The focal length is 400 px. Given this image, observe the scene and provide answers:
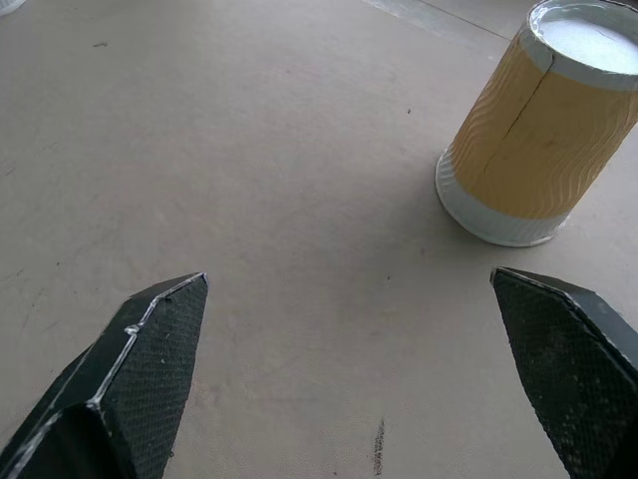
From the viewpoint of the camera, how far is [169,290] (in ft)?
0.265

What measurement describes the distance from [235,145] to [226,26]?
120 mm

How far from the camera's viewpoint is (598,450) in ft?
0.211

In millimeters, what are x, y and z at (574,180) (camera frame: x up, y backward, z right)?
(26, -160, 106)

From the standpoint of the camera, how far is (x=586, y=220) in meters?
0.186

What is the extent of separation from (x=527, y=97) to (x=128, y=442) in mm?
161

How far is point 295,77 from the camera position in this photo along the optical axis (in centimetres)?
24.5

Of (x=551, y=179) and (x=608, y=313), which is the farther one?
(x=551, y=179)

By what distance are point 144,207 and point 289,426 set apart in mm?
118

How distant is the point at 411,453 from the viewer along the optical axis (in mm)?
129

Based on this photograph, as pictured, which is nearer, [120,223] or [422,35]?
[120,223]

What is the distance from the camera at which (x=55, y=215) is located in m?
0.179

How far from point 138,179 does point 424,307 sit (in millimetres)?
147

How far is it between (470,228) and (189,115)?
0.528 feet

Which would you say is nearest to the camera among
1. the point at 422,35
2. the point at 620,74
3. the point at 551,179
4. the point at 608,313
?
the point at 608,313

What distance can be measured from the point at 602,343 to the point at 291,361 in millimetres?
103

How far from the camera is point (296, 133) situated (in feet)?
0.710

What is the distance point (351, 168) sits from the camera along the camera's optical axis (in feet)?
0.667

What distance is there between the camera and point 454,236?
0.180m

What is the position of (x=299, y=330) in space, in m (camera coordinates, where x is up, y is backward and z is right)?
(-0.034, -0.152, -0.006)

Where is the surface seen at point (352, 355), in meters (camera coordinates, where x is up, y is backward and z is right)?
(-0.042, -0.147, 0.014)

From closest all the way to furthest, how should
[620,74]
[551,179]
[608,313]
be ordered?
[608,313] < [620,74] < [551,179]

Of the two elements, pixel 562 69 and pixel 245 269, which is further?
pixel 245 269
